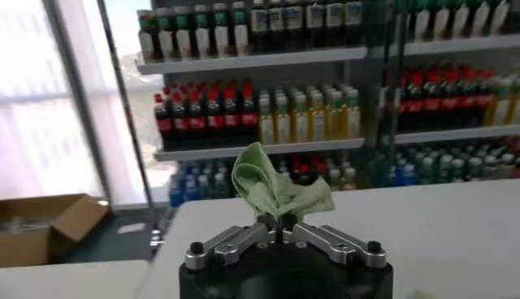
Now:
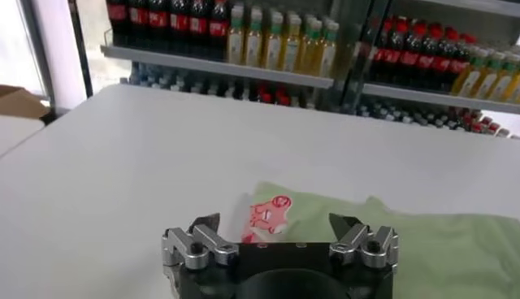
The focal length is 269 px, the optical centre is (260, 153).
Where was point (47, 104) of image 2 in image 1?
[105, 203]
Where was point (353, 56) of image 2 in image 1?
[378, 114]
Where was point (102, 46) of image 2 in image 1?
[155, 154]
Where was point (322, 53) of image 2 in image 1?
[348, 117]
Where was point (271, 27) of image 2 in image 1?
[297, 106]
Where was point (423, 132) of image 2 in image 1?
[476, 191]
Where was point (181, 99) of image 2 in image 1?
[245, 207]
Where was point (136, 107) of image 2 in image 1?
[212, 226]
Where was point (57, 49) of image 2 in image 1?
[110, 156]
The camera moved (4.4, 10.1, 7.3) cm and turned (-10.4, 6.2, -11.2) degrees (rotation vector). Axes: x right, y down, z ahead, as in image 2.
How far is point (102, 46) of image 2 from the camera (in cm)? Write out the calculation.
In image 1: (155, 154)
Lens distortion: small
Corrected for the turn = (155, 154) rotated by (10.4, -6.2, 11.2) degrees = (124, 79)
Shift in y = 79 - 46 = 33 px
Pixels from centre = 79 - 153 = -74 px
Depth = (focal length * move down - pixels from centre * move ahead) / shift = (269 * 10.1 - (-74) * 7.3) / 33 = (2716.9 - (-540.2)) / 33 = 3257.1 / 33 = 98.7 cm
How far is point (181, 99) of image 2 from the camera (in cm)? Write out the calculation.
In image 1: (245, 207)
Lens distortion: small
Corrected for the turn = (245, 207) rotated by (10.4, -6.2, 11.2) degrees = (211, 151)
Shift in y = 151 - 99 = 52 px
Pixels from centre = 151 - 153 = -2 px
Depth = (focal length * move down - pixels from centre * move ahead) / shift = (269 * 10.1 - (-2) * 7.3) / 52 = (2716.9 - (-14.6)) / 52 = 2731.5 / 52 = 52.5 cm
